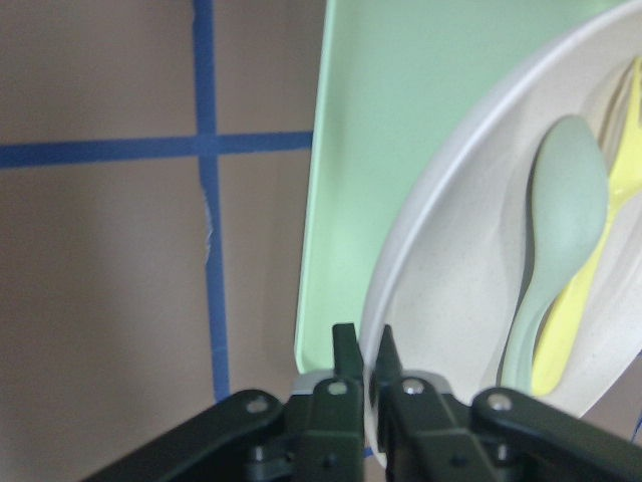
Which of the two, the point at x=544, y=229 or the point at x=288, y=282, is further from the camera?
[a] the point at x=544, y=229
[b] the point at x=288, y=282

[b] the point at x=288, y=282

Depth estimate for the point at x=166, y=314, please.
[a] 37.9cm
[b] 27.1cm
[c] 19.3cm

[b] 27.1cm

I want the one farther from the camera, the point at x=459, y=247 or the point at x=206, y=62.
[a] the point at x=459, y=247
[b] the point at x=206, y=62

[b] the point at x=206, y=62

